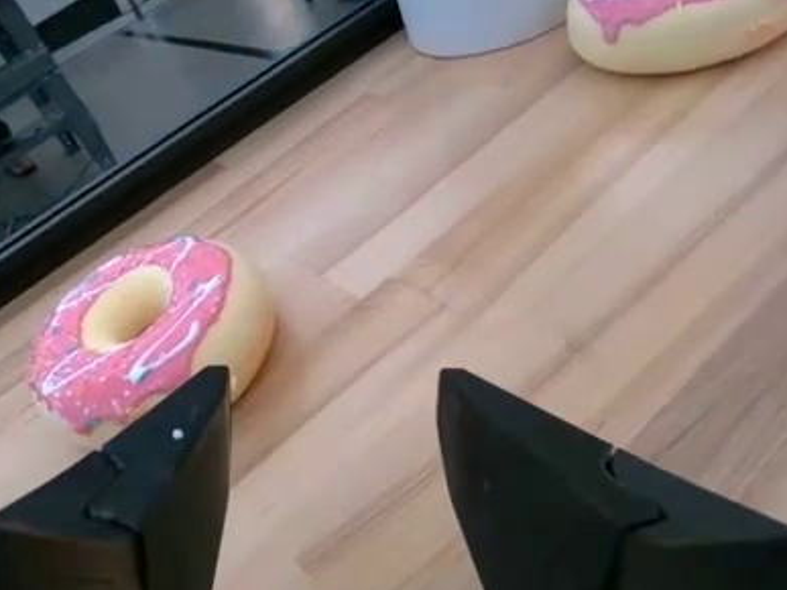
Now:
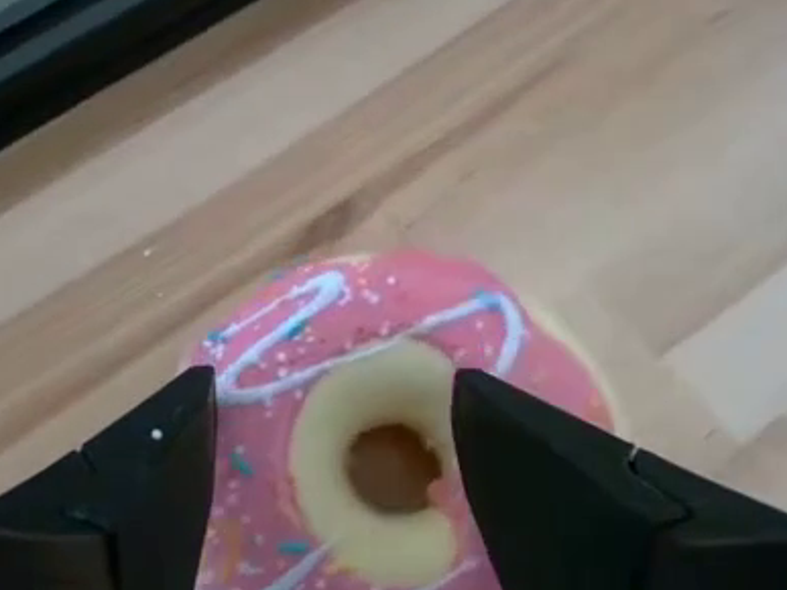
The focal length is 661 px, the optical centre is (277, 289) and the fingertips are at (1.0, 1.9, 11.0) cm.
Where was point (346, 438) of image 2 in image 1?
[115, 310]
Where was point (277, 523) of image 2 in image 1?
[67, 344]
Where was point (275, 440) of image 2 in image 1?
[75, 316]
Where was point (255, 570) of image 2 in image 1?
[52, 363]
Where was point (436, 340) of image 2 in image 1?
[155, 260]
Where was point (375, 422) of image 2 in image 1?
[131, 301]
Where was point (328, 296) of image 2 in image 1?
[114, 262]
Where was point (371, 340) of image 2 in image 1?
[128, 271]
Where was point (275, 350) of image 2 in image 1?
[84, 288]
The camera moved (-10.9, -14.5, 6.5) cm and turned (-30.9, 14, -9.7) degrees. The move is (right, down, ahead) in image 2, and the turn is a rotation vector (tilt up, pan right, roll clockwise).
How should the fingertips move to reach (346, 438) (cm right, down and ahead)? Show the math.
Match in image 1: (115, 310)
Lens distortion: small
Without the rotation = (115, 310) rotated by (30.9, -14, 9.7) degrees = (-85, -154)
Parallax in y = -154 − 438 = -592 px
Pixels from centre = -154 − 289 = -443 px
Depth = (focal length × move down − pixels from centre × move ahead) / parallax = (661 × (-14.5) − (-443) × 6.5) / (-592) = (-9584.5 − (-2879.5)) / (-592) = -6705 / (-592) = 11.3 cm
Right of the camera = (x − centre x) × depth / focal length = (346 − 277) × 11.3 / 661 = 1.2 cm
Down from the camera = (y − centre y) × depth / focal length = (438 − 289) × 11.3 / 661 = 2.5 cm
Offset = (right, down, depth) − fingertips = (1.2, 2.5, 11.3) − (1.0, 1.9, 11.0) = (0.2, 0.6, 0.3) cm
Would closing now pinch that exact spot? yes
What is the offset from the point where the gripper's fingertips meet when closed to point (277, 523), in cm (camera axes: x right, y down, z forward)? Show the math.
Match in image 1: (67, 344)
Lens distortion: small
Without the rotation = (67, 344) rotated by (30.9, -14, 9.7) degrees = (-151, -121)
Parallax in y = -121 − 523 = -644 px
Pixels from centre = -121 − 289 = -410 px
Depth = (focal length × move down − pixels from centre × move ahead) / parallax = (661 × (-14.5) − (-410) × 6.5) / (-644) = (-9584.5 − (-2665)) / (-644) = -6919.5 / (-644) = 10.7 cm
Right of the camera = (x − centre x) × depth / focal length = (277 − 277) × 10.7 / 661 = 0.0 cm
Down from the camera = (y − centre y) × depth / focal length = (523 − 289) × 10.7 / 661 = 3.8 cm
Offset = (right, down, depth) − fingertips = (0.0, 3.8, 10.7) − (1.0, 1.9, 11.0) = (-1.0, 1.9, -0.3) cm
Would closing now pinch that exact spot? maybe
